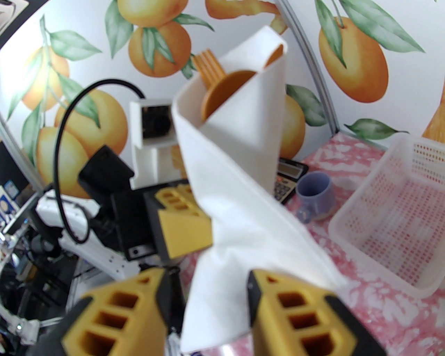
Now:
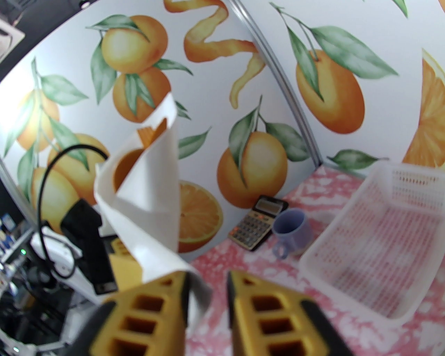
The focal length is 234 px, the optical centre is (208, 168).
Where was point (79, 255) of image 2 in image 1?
[93, 215]
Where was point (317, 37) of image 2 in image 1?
[345, 5]
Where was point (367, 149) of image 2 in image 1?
[387, 120]
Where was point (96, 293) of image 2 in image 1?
[127, 259]
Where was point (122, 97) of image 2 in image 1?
[139, 51]
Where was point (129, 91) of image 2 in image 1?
[147, 45]
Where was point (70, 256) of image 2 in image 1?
[83, 217]
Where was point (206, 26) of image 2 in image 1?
out of view
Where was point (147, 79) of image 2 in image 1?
[166, 33]
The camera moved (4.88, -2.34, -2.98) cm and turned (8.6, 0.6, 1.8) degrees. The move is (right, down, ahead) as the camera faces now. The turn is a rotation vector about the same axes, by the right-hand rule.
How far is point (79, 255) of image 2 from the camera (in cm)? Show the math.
Match in image 1: (93, 215)
Lens distortion: too large to triangulate
Depth by eye ≈ 33.8 cm
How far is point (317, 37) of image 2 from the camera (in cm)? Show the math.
Match in image 1: (345, 5)
Lens distortion: too large to triangulate
Depth by eye ≈ 48.4 cm
